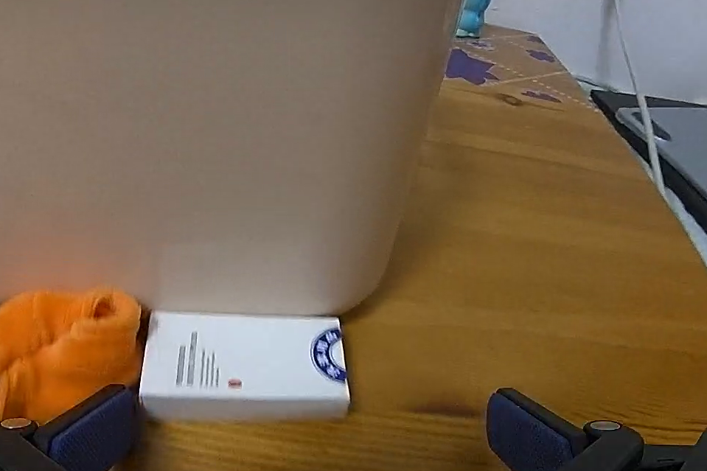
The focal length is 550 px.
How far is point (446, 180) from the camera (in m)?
0.267
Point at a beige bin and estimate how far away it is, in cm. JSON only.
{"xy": [172, 102], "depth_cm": 11.3}
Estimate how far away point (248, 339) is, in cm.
15.9
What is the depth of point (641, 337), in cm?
19.7
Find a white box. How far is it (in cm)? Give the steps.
Location: (205, 365)
Edges: (143, 364), (345, 370)
Size in pixels = sqrt((345 - 143)^2 + (370 - 364)^2) = 202 px
Real size: about 5.8 cm
Depth = focal length * real size / size in pixels = 550 * 5.8 / 202 = 15.8 cm
